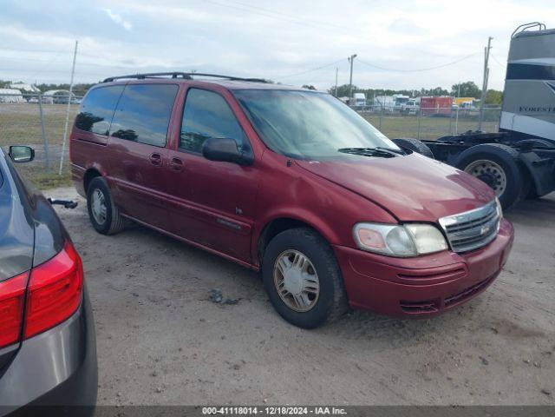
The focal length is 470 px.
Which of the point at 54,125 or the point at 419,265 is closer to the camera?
the point at 419,265

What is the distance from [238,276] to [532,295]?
2620 millimetres

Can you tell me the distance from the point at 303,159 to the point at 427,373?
1.69m

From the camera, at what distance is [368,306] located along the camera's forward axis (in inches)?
122

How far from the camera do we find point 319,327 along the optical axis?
11.1ft

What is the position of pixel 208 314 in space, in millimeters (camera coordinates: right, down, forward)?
(-539, 824, 3691)

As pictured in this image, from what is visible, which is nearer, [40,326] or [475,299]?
[40,326]

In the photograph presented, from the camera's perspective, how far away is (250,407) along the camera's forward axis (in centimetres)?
263

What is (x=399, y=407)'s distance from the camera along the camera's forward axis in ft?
8.78

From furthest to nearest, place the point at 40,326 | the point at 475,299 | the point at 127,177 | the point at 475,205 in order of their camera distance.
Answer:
the point at 127,177
the point at 475,299
the point at 475,205
the point at 40,326

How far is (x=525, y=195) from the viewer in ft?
23.5

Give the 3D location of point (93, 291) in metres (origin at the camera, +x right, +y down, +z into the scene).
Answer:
(-1.59, 0.71, 4.06)

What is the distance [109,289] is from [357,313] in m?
2.13

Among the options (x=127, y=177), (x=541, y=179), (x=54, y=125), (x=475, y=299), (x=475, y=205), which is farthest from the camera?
(x=54, y=125)

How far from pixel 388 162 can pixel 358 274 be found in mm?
1127

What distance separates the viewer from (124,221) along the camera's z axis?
5535mm

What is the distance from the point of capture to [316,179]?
3275 mm

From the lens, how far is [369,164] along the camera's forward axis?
3.61 metres

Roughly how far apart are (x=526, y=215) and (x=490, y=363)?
4.82m

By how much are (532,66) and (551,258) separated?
456 centimetres

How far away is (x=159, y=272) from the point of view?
451cm

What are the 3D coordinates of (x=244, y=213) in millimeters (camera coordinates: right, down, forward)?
(-255, 37, 3709)
